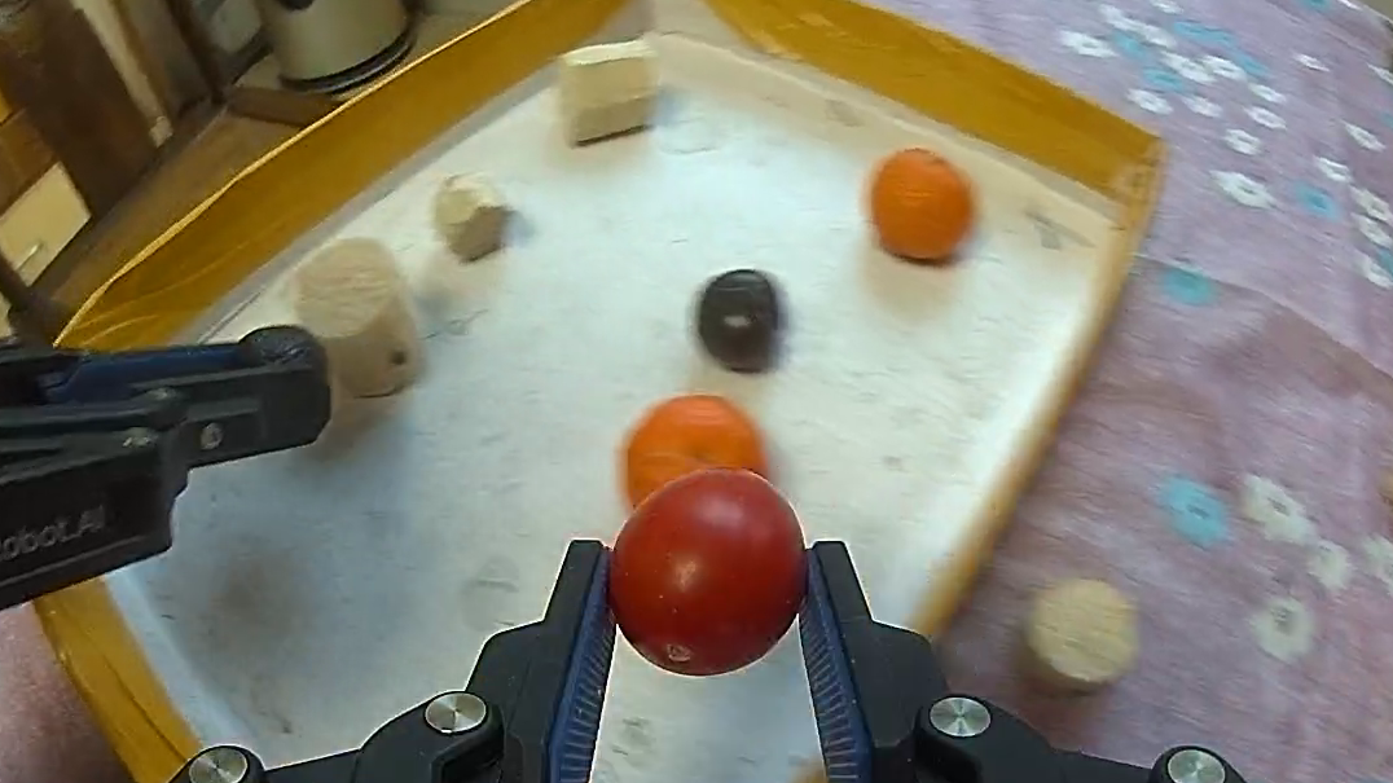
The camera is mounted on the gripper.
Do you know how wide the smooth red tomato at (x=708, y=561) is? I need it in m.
0.028 metres
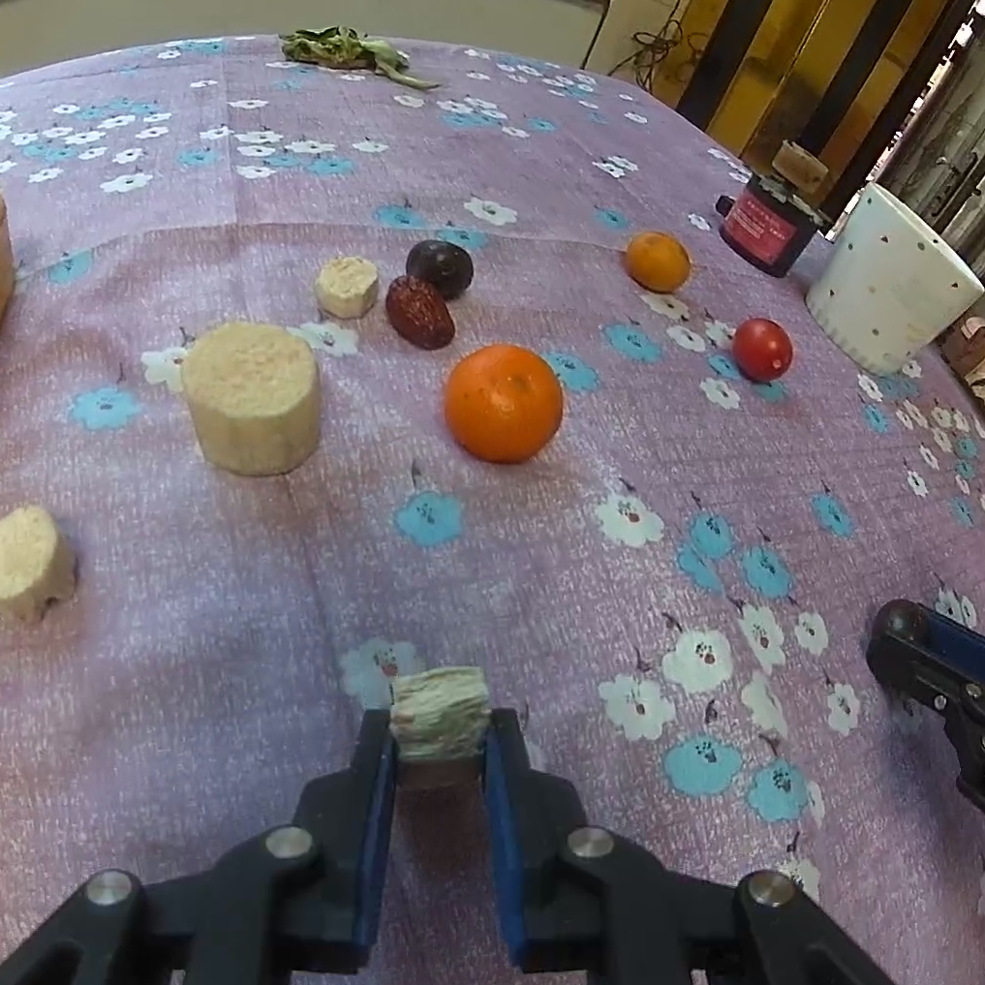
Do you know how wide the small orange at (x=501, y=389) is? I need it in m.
0.035 metres
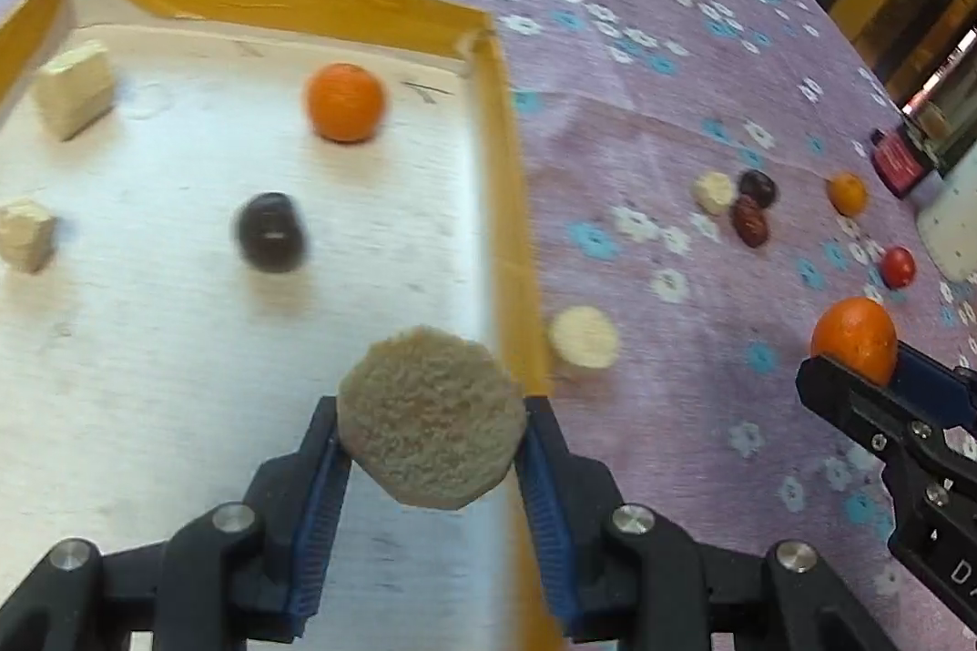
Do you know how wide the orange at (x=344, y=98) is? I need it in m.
0.033 metres
